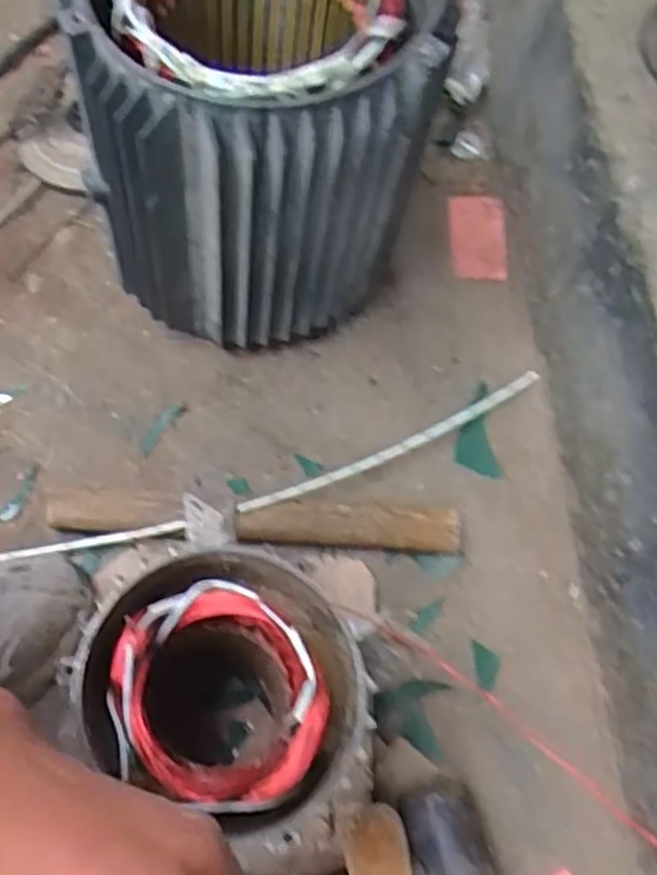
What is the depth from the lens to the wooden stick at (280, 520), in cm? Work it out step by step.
Edge pixels: (45, 507), (463, 530)
Actual size parallel to the image plane: about 32.5 cm
Apparent size = sqrt((463 - 45)^2 + (530 - 507)^2) = 419 px
Focal length: about 770 px
Depth = focal length * actual size / apparent size = 770 * 32.5 / 419 = 59.7 cm
